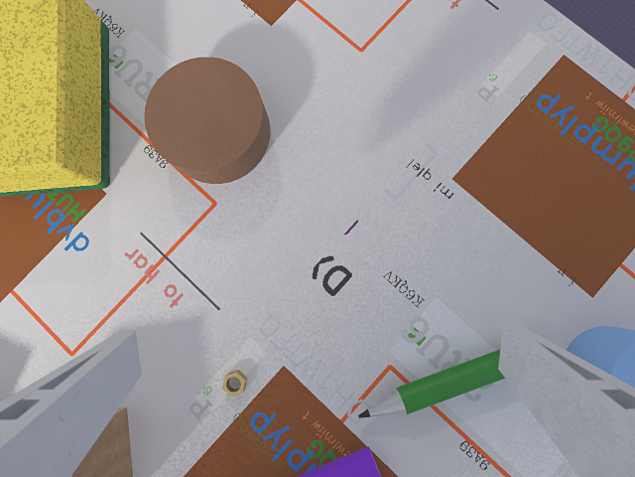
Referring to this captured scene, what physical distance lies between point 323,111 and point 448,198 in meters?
0.075

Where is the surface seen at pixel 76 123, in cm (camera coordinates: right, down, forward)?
(-10.6, -5.0, 16.3)

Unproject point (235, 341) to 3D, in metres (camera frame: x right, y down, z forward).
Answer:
(-0.039, 0.048, 0.175)

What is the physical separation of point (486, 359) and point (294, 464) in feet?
0.322

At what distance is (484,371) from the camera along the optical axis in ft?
0.521

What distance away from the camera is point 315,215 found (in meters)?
0.181

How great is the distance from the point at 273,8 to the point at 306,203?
10.5 centimetres

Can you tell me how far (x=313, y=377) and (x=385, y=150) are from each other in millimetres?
114

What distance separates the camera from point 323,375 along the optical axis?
0.172m

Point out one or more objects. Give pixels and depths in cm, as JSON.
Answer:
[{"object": "sponge", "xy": [53, 97], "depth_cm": 15.4}, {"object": "cylinder", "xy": [207, 120], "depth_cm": 16.5}, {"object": "marker", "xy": [440, 387], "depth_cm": 15.9}, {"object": "nut", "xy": [231, 390], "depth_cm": 17.0}]

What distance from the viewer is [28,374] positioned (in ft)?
0.578

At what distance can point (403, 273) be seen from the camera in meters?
0.176

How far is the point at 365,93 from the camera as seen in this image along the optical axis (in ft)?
0.614

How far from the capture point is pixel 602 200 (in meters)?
0.177

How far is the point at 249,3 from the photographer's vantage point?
0.640 ft
